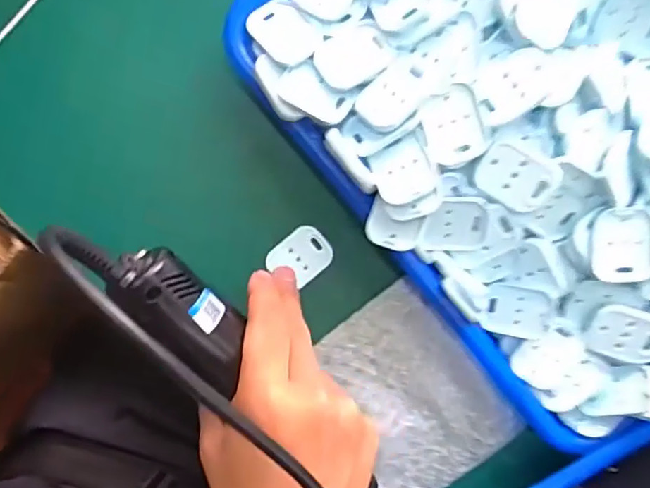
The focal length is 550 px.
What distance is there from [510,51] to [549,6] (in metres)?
0.029

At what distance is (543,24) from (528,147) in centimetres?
6.2

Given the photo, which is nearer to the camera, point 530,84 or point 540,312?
point 530,84

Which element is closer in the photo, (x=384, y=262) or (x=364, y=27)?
(x=364, y=27)

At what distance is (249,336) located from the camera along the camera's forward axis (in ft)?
0.872

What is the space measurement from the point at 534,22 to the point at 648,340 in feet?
0.612

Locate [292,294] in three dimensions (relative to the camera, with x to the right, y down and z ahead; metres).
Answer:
(-0.019, 0.030, 0.314)

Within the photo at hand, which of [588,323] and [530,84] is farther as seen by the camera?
[588,323]

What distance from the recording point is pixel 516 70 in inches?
11.74

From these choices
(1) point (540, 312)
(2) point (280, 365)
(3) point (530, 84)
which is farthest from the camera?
(1) point (540, 312)

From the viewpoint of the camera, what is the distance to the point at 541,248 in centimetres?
32.0

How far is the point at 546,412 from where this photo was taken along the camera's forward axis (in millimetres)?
334

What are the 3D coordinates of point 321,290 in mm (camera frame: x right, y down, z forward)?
(-3, 29, 340)

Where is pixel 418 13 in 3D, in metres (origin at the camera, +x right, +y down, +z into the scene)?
(0.047, -0.119, 0.300)

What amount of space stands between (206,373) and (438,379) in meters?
0.156

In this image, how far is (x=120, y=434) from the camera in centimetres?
35.2

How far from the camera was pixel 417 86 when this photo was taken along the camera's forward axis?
29.5 cm

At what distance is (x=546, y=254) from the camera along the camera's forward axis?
32.1 cm

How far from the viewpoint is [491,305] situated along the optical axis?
0.337 m

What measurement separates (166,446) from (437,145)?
25.3cm

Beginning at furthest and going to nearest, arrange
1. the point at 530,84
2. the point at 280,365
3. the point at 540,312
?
1. the point at 540,312
2. the point at 530,84
3. the point at 280,365

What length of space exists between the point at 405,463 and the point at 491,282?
0.419ft

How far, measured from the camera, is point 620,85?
0.315 metres
